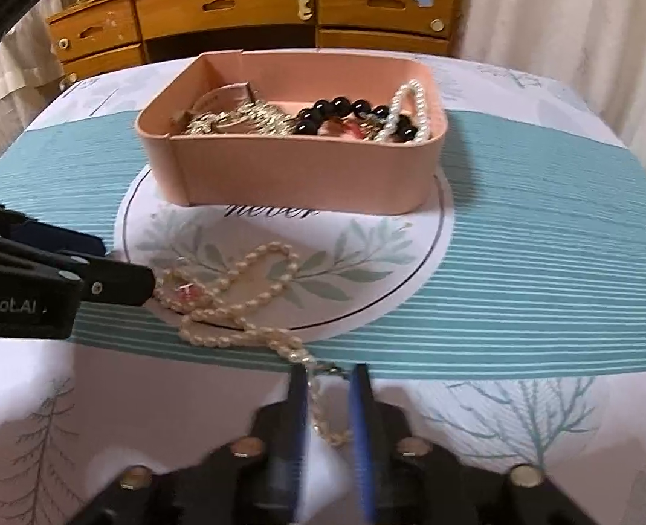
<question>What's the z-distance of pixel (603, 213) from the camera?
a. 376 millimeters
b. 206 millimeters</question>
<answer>b</answer>
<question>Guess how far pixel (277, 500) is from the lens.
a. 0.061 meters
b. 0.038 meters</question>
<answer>a</answer>
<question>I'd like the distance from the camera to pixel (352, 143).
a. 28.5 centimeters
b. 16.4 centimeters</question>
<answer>b</answer>
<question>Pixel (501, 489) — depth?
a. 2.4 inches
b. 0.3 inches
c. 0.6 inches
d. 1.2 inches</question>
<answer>a</answer>
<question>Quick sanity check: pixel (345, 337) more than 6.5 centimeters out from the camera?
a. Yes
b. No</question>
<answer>a</answer>
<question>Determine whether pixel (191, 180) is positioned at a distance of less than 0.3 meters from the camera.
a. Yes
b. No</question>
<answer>a</answer>
